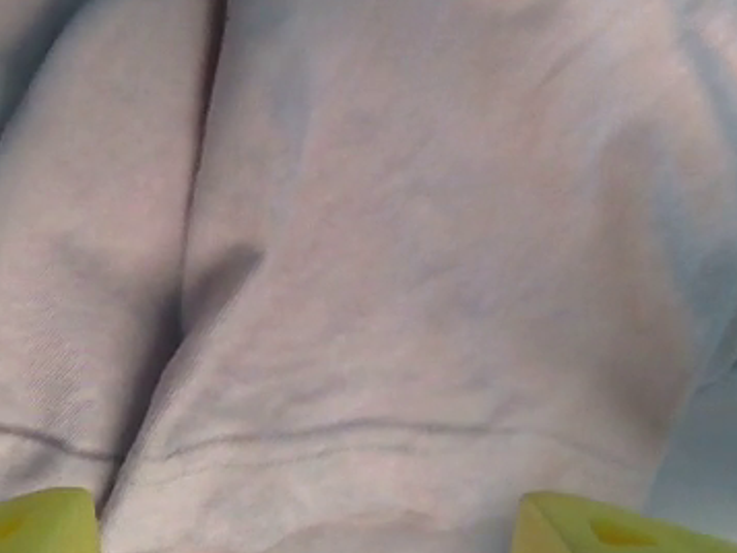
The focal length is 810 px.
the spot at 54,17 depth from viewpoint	143 millimetres
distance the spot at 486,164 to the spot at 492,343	53 millimetres
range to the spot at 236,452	200 millimetres
